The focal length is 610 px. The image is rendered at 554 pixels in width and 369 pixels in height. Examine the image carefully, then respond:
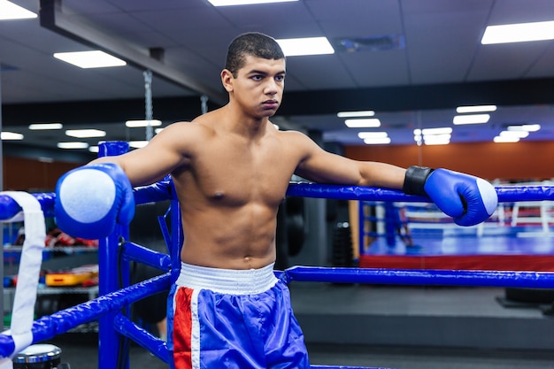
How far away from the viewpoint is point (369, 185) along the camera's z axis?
1465mm

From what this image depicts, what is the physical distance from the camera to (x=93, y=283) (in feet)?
18.5

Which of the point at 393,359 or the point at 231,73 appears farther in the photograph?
the point at 393,359

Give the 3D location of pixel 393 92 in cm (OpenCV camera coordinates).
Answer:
(129, -102, 676)

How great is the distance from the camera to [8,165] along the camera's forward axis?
30.9ft

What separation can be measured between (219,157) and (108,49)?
3.37 m

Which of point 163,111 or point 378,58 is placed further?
point 163,111

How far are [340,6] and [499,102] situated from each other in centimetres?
321

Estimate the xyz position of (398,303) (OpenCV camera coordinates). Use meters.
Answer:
(1.22, 1.19, 6.08)

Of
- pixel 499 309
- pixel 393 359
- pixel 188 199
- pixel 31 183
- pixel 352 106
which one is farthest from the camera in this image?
pixel 31 183

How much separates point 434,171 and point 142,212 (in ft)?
4.82

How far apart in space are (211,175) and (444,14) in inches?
130

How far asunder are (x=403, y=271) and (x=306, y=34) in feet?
11.3

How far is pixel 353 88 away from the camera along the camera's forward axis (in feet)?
22.5

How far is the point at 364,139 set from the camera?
22.2 feet

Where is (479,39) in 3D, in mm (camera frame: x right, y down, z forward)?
(1582, -1136, 4758)

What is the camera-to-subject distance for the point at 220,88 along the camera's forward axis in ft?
22.7

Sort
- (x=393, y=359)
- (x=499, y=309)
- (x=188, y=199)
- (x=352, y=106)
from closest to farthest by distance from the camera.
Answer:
(x=188, y=199)
(x=393, y=359)
(x=499, y=309)
(x=352, y=106)

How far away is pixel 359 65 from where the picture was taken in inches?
223

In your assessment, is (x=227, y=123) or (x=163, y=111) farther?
(x=163, y=111)

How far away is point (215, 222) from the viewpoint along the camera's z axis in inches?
50.2

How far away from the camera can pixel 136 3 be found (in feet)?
12.6

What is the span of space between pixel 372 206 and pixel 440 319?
106 inches
